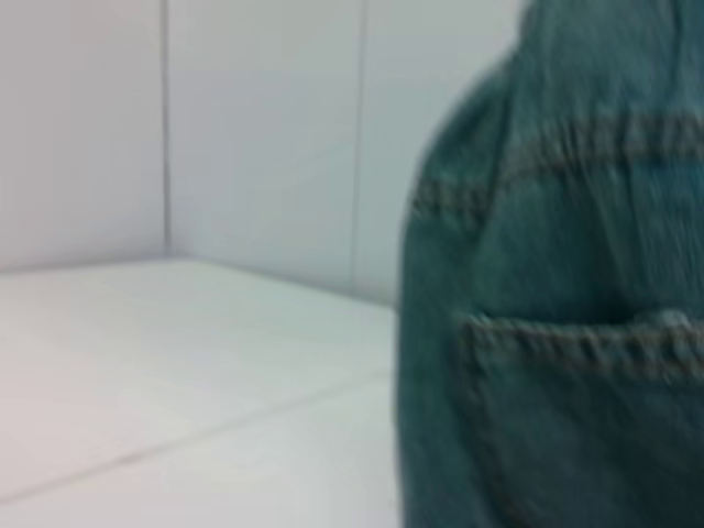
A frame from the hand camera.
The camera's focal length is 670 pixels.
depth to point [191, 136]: 44.0 in
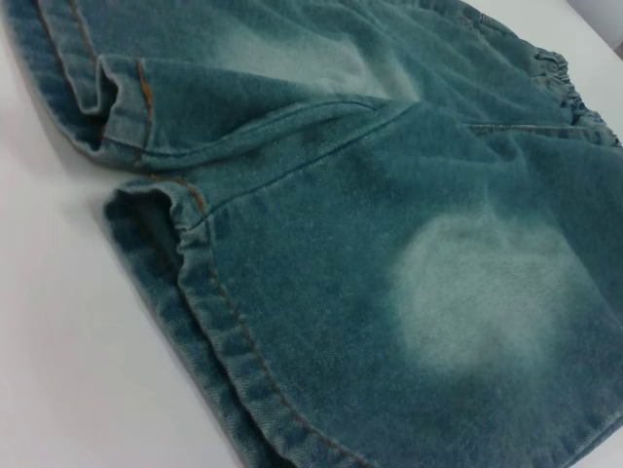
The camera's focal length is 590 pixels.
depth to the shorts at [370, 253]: 11.0 in
